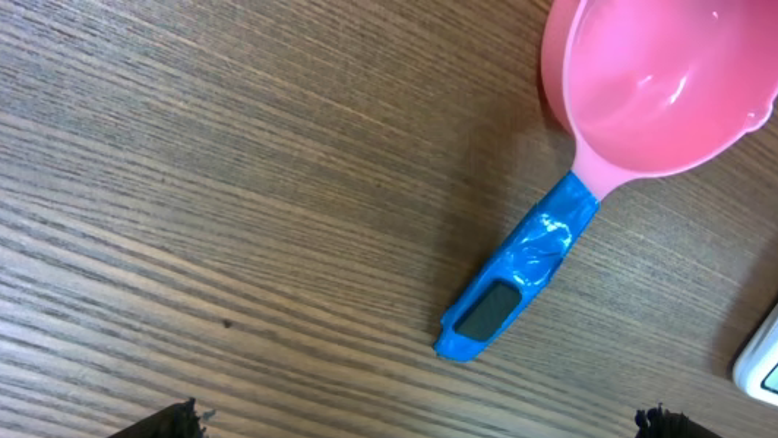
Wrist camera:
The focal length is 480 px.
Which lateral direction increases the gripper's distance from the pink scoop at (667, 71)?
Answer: left
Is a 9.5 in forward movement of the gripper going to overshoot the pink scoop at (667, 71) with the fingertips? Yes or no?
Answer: yes
